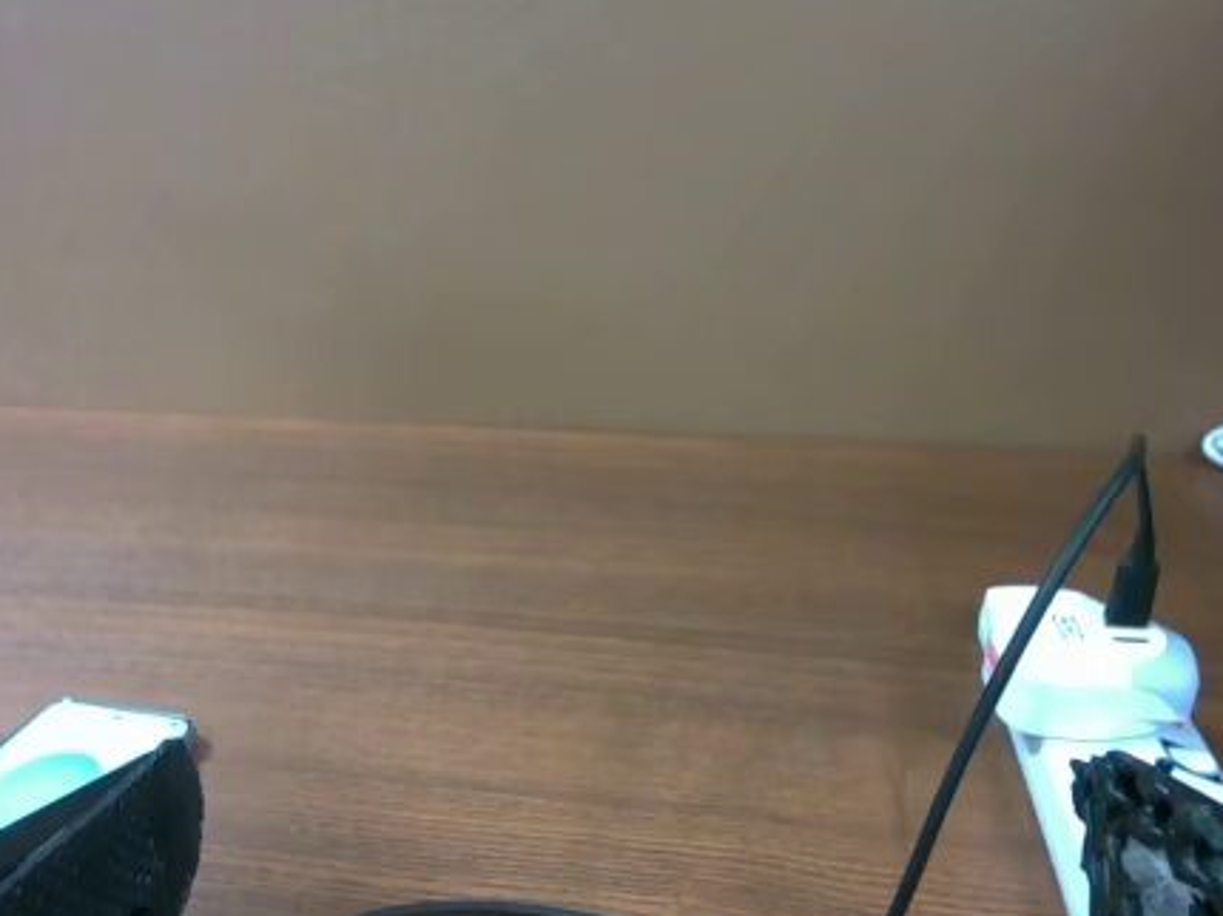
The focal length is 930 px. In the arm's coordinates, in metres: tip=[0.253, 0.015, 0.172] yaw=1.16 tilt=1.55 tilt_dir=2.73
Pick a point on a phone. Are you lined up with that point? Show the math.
Phone: at (81, 738)
Spot straight below the gripper: below the image
Gap right in the image ≈ -0.218 m
Gap up in the image ≈ 0.204 m
Image right, in the arm's axes = (cos(yaw), sin(yaw)) = (cos(1.16), sin(1.16)) = (0.399, 0.917)
Image up, in the arm's axes = (-sin(yaw), cos(yaw)) = (-0.917, 0.399)
Move = gap right × image right + gap up × image up = -0.218 × (0.399, 0.917) + 0.204 × (-0.917, 0.399) = (-0.274, -0.119) m
Target = tip + move = (0.253, 0.015) + (-0.274, -0.119) = (-0.021, -0.104) m
Length of the move = √((-0.274)² + (-0.119)²) = 0.299 m
Lined up (within 0.02 m)? 0.299 ≥ 0.02, so no
